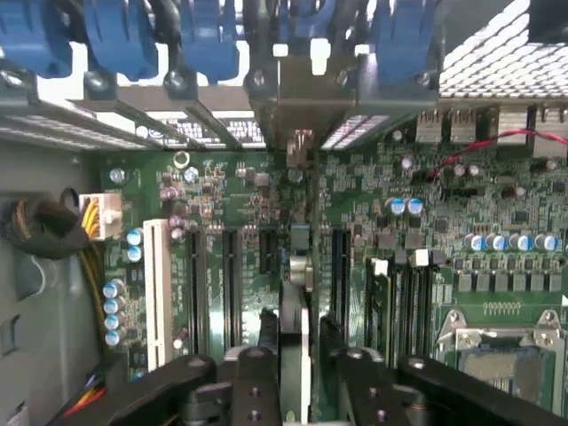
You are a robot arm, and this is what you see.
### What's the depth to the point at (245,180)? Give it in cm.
approx. 19.6 cm

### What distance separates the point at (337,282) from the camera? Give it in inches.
approx. 7.8 in

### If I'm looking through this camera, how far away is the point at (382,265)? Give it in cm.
approx. 18.0 cm

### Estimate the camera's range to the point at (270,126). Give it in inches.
approx. 5.0 in

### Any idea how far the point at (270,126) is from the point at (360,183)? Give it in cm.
approx. 8.7 cm

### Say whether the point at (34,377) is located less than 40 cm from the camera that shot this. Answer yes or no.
yes

